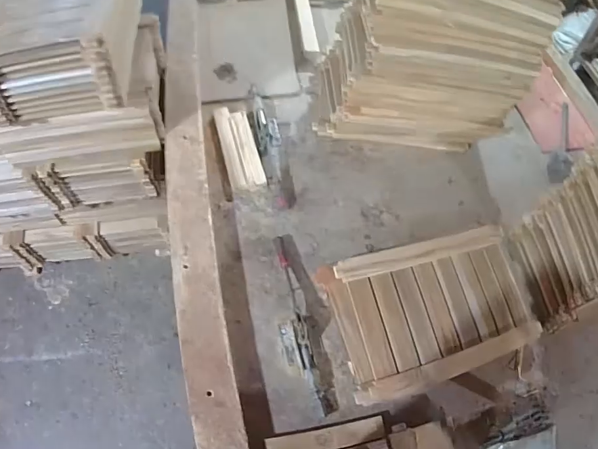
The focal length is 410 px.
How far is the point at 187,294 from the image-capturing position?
75.9 centimetres

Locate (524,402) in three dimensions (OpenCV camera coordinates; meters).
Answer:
(0.515, 0.423, 0.767)

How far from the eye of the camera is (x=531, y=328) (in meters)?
0.834

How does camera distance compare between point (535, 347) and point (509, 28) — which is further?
point (535, 347)

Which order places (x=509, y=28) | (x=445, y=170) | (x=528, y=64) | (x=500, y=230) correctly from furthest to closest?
(x=445, y=170)
(x=500, y=230)
(x=528, y=64)
(x=509, y=28)

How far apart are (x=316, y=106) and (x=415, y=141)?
29.1cm

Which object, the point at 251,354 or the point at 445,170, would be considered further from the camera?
the point at 445,170

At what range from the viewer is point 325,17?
1.350 metres

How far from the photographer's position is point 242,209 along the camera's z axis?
3.040ft

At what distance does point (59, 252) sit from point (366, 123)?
1.184 m

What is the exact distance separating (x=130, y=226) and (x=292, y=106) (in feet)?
2.326

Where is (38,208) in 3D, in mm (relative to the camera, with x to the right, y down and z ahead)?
(-800, -31, 1057)

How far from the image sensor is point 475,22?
707mm

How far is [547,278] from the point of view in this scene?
0.884 metres

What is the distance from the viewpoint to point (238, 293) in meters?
0.835

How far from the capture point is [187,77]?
3.398 ft

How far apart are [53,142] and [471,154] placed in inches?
44.46

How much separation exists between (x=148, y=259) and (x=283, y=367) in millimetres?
1022

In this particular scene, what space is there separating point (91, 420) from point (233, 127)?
120.1 centimetres

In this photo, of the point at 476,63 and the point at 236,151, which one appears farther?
the point at 236,151

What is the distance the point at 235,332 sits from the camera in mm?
796

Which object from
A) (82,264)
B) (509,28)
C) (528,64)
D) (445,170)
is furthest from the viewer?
(82,264)

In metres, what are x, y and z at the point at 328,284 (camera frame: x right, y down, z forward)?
(0.062, 0.127, 0.850)
